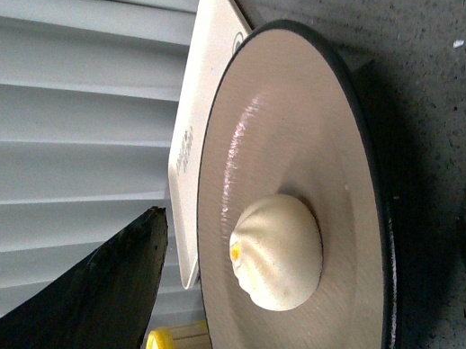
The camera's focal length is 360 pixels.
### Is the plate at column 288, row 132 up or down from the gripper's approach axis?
down

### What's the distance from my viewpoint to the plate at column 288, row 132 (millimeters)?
215

